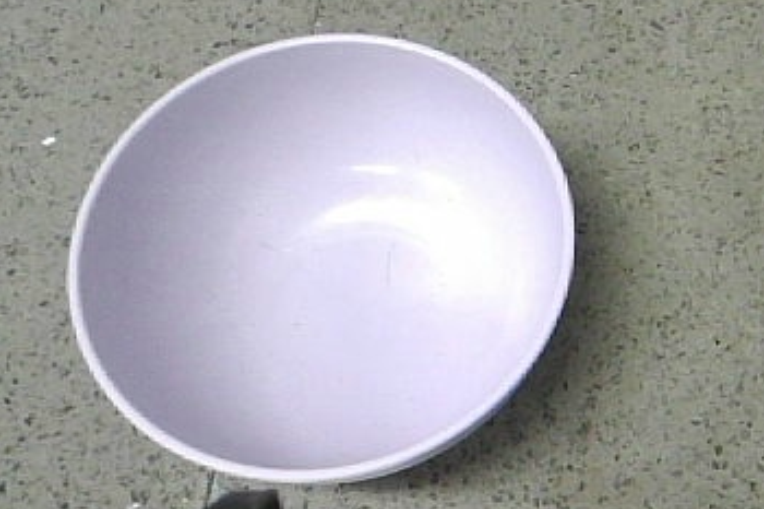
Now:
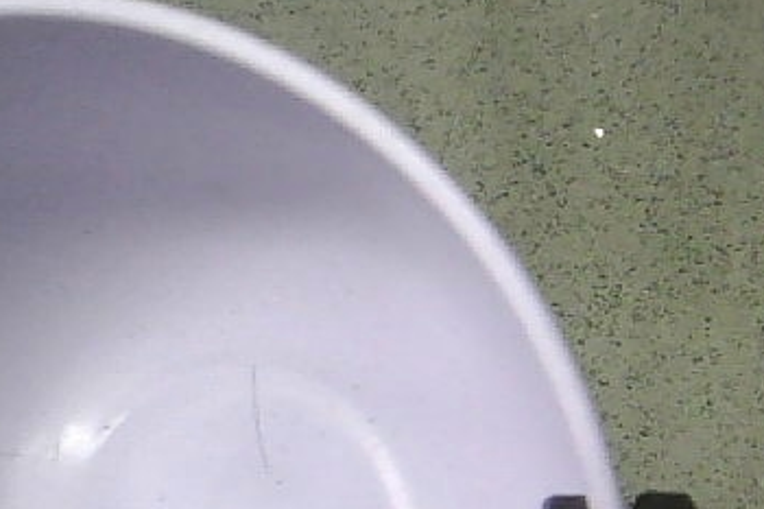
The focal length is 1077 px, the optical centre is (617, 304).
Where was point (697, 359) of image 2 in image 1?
[633, 147]
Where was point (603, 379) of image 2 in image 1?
hidden
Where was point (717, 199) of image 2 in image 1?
out of view
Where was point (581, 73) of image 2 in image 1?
out of view
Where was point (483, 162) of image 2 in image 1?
out of view
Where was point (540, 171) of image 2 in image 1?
out of view
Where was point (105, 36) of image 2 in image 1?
moved
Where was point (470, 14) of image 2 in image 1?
out of view
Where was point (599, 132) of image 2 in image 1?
out of view
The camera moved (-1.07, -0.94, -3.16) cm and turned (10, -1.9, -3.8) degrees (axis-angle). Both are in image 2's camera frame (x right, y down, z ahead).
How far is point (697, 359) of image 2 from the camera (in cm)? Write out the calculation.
In image 1: (633, 147)
Lens distortion: small
Without the rotation = (633, 147) rotated by (-10, 1.9, 3.8) degrees = (673, 338)
Shift in x = 673 - 697 = -24 px
Pixels from centre = 673 - 617 = 56 px
Depth = (focal length · move right - pixels from centre · move ahead) / shift = (1077 · (-1.07) - 56 · (-3.16)) / (-24) = (-1152.39 - (-176.96)) / (-24) = -975.43 / (-24) = 40.6 cm
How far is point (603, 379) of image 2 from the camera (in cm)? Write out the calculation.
In image 1: hidden, so can't triangulate
Depth by eye ≈ 40.1 cm
